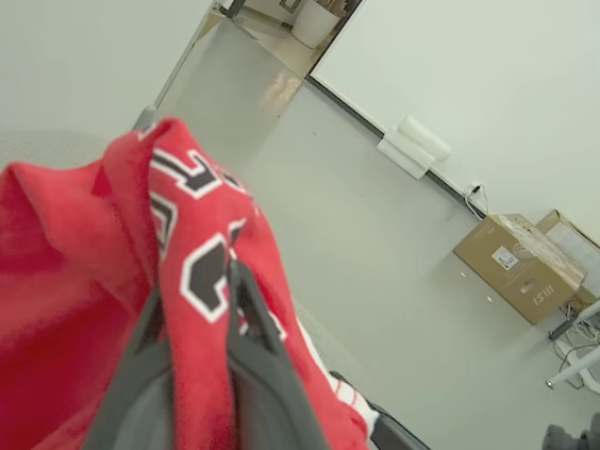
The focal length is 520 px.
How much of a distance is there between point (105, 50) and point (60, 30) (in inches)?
5.30

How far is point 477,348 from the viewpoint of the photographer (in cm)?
219.4

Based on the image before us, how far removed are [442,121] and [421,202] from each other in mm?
581

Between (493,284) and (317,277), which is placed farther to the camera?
(493,284)

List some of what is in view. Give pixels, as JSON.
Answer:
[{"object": "garment", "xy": [39, 306]}]

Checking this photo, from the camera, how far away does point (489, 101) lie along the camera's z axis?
3.447 meters

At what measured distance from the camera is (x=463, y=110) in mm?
3500

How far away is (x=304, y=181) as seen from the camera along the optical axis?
8.050 ft

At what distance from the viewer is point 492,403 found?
190.4 cm

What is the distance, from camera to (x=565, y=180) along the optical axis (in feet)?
11.085

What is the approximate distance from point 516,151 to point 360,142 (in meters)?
0.904

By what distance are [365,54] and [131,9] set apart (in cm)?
293.3

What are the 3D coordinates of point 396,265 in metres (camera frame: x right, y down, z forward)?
(0.397, 0.174, 2.349)

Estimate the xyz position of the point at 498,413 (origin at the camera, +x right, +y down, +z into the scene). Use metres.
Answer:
(0.655, 0.637, 1.887)

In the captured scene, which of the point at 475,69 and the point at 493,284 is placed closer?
the point at 493,284

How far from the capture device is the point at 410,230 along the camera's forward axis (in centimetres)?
282.7

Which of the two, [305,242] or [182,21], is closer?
[182,21]

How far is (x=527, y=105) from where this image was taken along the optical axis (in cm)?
338.4
